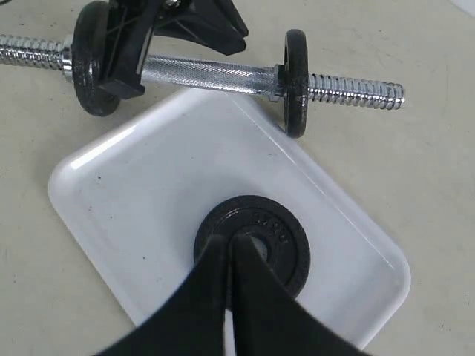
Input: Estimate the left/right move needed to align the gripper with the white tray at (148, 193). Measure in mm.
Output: left: 70
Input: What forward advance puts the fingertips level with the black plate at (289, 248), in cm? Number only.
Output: 14.7
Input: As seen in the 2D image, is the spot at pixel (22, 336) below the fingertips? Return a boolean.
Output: True
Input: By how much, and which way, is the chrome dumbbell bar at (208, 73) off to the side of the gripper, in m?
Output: left: 0.020
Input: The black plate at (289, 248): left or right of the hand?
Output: right
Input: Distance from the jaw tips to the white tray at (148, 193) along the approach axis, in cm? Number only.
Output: 17.7
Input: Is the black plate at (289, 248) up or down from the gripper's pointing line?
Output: down
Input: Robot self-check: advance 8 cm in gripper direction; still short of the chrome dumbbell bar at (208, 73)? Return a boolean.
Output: True
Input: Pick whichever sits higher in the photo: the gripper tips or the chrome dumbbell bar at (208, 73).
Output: The chrome dumbbell bar at (208, 73)
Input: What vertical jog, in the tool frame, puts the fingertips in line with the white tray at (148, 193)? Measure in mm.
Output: down: 59
